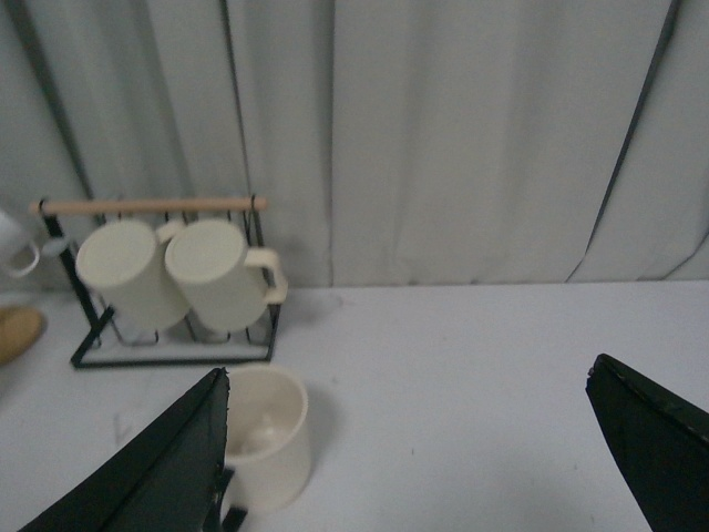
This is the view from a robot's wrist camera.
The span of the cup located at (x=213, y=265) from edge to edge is 8 cm.
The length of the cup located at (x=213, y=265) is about 12 cm.
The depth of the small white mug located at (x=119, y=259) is 40 cm.
